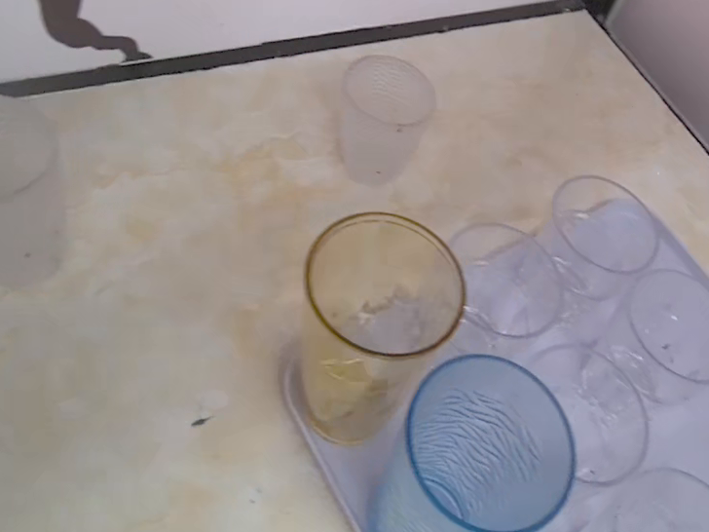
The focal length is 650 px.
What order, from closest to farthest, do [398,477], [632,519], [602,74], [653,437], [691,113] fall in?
[398,477] → [632,519] → [653,437] → [602,74] → [691,113]

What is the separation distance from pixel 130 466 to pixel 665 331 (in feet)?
1.361

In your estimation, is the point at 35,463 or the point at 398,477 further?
the point at 35,463

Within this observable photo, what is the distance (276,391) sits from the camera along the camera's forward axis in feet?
1.459

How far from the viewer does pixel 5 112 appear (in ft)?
1.346

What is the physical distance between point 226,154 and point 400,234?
241 millimetres

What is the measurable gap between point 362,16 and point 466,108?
0.155 m

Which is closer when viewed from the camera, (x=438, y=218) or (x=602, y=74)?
(x=438, y=218)

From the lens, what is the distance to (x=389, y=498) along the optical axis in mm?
339

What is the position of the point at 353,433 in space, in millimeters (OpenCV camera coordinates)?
(2, 97, 405)

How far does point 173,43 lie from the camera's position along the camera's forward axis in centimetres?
62.5

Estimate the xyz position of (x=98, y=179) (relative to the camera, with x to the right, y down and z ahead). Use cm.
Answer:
(-18.7, -5.9, 51.8)

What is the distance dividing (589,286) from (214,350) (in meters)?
0.306

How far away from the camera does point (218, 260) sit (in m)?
0.495

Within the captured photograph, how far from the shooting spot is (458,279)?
34.0 centimetres

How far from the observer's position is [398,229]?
0.358m

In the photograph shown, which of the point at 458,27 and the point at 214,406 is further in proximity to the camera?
the point at 458,27

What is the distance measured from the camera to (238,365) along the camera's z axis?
1.478 feet

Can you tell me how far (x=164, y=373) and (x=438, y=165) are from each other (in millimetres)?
289

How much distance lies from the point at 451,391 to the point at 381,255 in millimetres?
86

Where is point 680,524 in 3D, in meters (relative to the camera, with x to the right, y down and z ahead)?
(0.231, 0.170, 0.429)

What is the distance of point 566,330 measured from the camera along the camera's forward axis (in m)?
0.505

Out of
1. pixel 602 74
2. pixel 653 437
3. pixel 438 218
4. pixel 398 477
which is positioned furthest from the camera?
pixel 602 74
